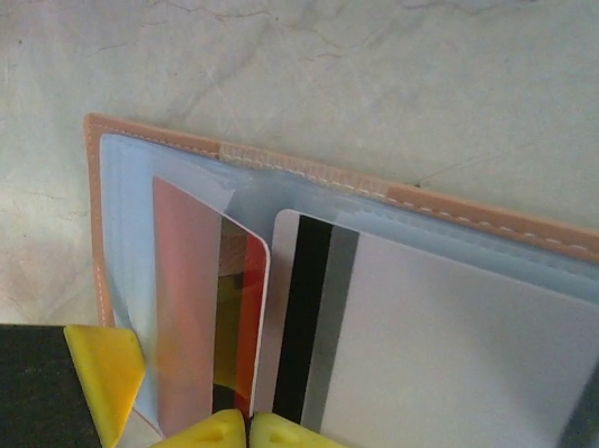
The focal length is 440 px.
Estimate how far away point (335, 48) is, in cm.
8.5
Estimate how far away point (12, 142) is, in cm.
19.6
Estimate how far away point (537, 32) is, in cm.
6.4
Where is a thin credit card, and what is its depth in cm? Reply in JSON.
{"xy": [445, 367], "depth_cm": 7.4}
